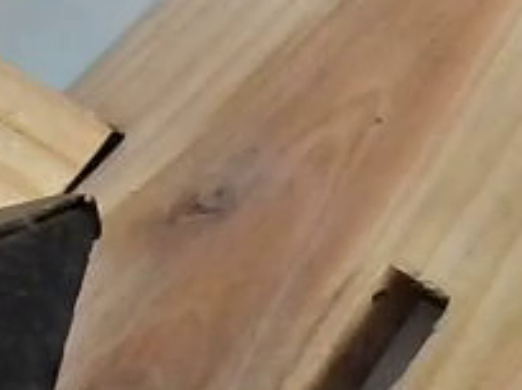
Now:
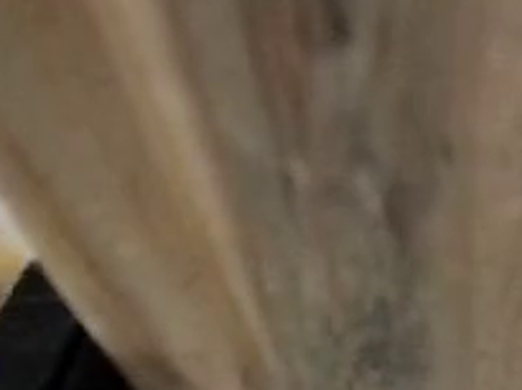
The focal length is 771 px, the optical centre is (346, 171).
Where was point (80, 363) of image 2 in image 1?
on the gripper
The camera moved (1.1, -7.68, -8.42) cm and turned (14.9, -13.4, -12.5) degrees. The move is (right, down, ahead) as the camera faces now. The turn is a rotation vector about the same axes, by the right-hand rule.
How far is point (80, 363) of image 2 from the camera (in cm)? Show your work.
Same point in image 1: it moves with the camera, so can't triangulate
Estimated depth ≈ 6.2 cm
